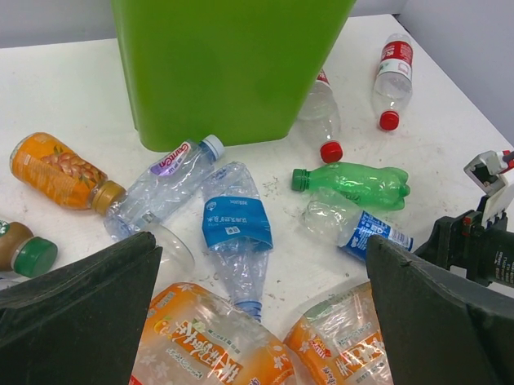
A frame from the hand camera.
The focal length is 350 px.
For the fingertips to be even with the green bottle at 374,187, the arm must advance 9in.
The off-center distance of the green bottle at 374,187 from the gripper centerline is 5in right.
